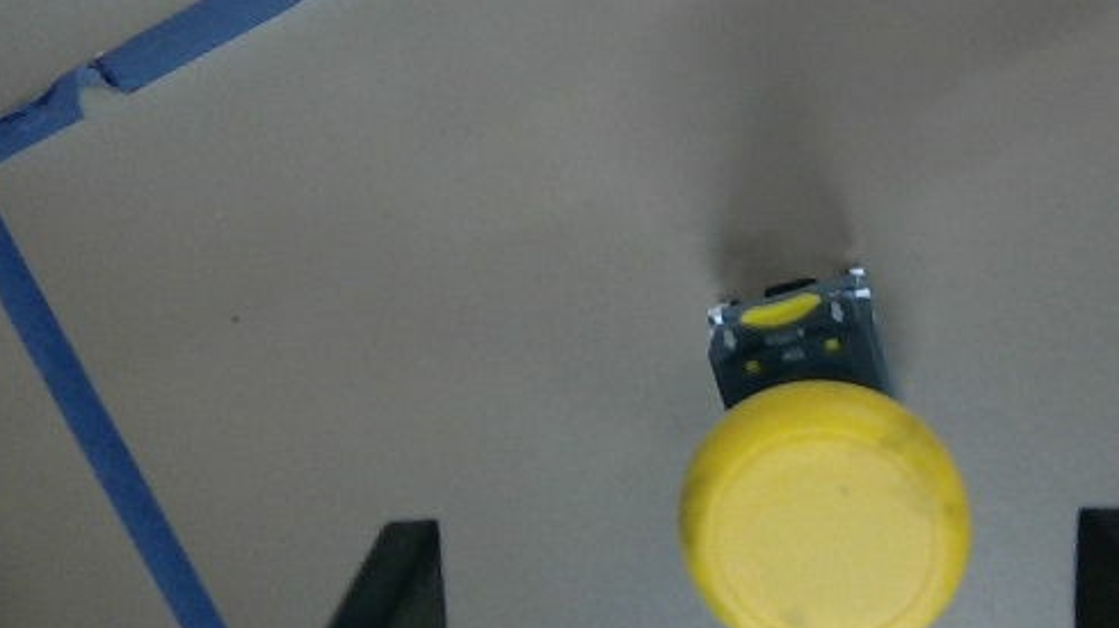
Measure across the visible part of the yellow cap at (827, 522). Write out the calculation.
True size: about 4.3 cm
Opposite edges: (681, 522), (969, 522)
Apparent size = 969 - 681 = 288 px
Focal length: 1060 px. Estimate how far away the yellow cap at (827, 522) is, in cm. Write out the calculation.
Depth = focal length * true size / apparent size = 1060 * 4.3 / 288 = 15.8 cm
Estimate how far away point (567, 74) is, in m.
0.22
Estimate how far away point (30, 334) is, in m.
0.24
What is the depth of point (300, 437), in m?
0.24
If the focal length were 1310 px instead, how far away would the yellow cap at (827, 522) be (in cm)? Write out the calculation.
Depth = focal length * true size / apparent size = 1310 * 4.3 / 288 = 19.6 cm
